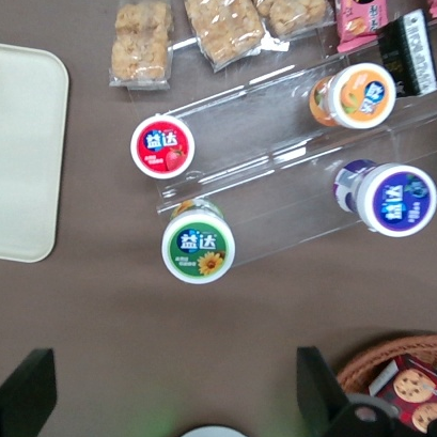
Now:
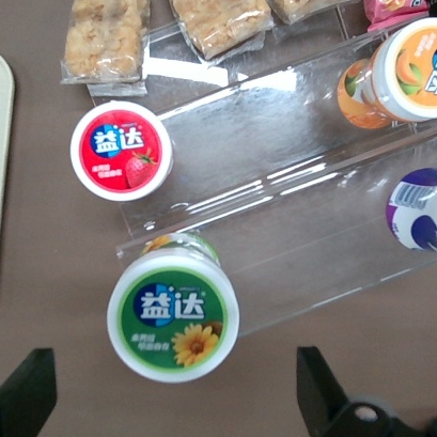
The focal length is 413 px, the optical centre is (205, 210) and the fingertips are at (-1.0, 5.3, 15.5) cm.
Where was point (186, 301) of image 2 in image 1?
[206, 239]
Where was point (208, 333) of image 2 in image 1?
[217, 257]
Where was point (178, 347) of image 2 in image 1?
[201, 264]
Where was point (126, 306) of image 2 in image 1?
[173, 241]
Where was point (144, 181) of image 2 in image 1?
[177, 166]
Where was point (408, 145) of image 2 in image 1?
[351, 143]
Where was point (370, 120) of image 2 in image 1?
[329, 121]
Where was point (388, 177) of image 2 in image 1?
[336, 165]
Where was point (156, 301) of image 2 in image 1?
[189, 239]
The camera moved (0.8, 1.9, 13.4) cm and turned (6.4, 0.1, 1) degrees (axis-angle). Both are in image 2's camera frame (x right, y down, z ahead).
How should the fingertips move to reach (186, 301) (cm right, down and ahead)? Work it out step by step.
In image 1: (206, 239)
Lens distortion: small
Corrected for the turn = (206, 239) rotated by (-6.4, -0.1, -1) degrees = (206, 286)
Disparity in x = 206 - 186 = 20 px
Pixels from centre = 206 - 205 = 1 px
Depth = (focal length * move right - pixels from centre * move ahead) / disparity = (413 * 0.8 - 1 * 13.4) / 20 = (330.4 - 13.4) / 20 = 317 / 20 = 15.8 cm
Right of the camera = (x - centre x) * depth / focal length = (186 - 205) * 15.8 / 413 = -0.7 cm
Down from the camera = (y - centre y) * depth / focal length = (301 - 210) * 15.8 / 413 = 3.5 cm
From the fingertips = (right, down, depth) - fingertips = (-0.7, 3.5, 15.8) - (-1.0, 5.3, 15.5) = (0.3, -1.8, 0.3) cm
Between the fingers? maybe
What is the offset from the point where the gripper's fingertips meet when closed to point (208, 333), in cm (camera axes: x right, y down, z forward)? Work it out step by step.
In image 1: (217, 257)
Lens distortion: small
Corrected for the turn = (217, 257) rotated by (-6.4, -0.1, -1) degrees = (218, 304)
Disparity in y = 304 - 333 = -29 px
Pixels from centre = 304 - 210 = 94 px
Depth = (focal length * move down - pixels from centre * move ahead) / disparity = (413 * 1.9 - 94 * 13.4) / (-29) = (784.7 - 1259.6) / (-29) = -474.9 / (-29) = 16.4 cm
Right of the camera = (x - centre x) * depth / focal length = (208 - 205) * 16.4 / 413 = 0.1 cm
Down from the camera = (y - centre y) * depth / focal length = (333 - 210) * 16.4 / 413 = 4.9 cm
From the fingertips = (right, down, depth) - fingertips = (0.1, 4.9, 16.4) - (-1.0, 5.3, 15.5) = (1.1, -0.4, 0.9) cm
Between the fingers? maybe
